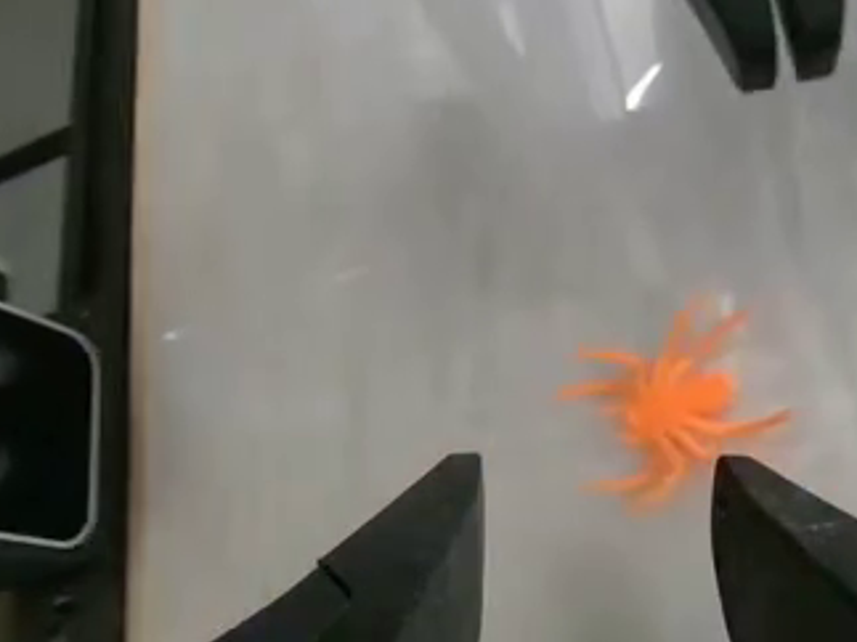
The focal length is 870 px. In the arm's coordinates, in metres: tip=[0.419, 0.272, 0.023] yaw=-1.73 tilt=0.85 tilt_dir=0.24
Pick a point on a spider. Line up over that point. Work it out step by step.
Spider: pixel (675, 399)
Where the gripper would land: (667, 542)
Error right in the image ≈ 0.002 m
Error up in the image ≈ 0.023 m
Image right, in the arm's axes = (cos(yaw), sin(yaw)) = (cos(-1.73), sin(-1.73)) = (-0.159, -0.987)
Image up, in the arm's axes = (-sin(yaw), cos(yaw)) = (0.987, -0.159)
Move = error right × image right + error up × image up = 0.002 × (-0.159, -0.987) + 0.023 × (0.987, -0.159) = (0.022, -0.006) m
New position = tip + move = (0.419, 0.272) + (0.022, -0.006) = (0.441, 0.266) m
Distance to move = √(0.022² + (-0.006)²) = 0.023 m
Already lined up (within 0.02 m)? 0.023 ≥ 0.02, so no
